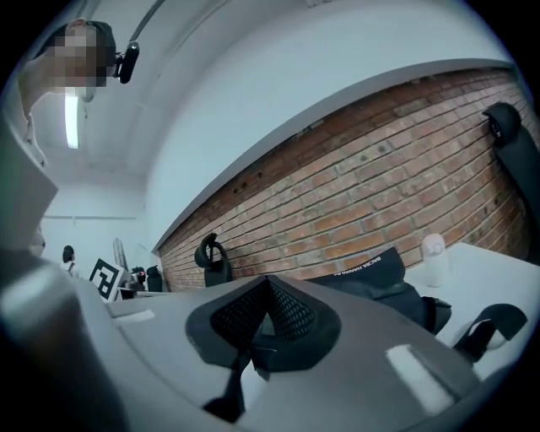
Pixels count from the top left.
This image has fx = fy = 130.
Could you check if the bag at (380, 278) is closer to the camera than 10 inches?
Yep.
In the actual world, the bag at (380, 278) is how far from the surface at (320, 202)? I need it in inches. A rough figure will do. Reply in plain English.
approx 15 inches
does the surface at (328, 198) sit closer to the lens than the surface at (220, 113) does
Yep.
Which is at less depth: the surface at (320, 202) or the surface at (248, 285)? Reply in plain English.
The surface at (248, 285) is nearer the lens.
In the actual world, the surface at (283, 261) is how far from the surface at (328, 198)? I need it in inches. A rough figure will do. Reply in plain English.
Roughly 13 inches in a straight line.
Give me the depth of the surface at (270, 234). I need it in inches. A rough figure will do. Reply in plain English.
Depth: 24 inches.
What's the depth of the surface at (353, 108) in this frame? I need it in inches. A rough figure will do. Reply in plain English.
Depth: 15 inches.
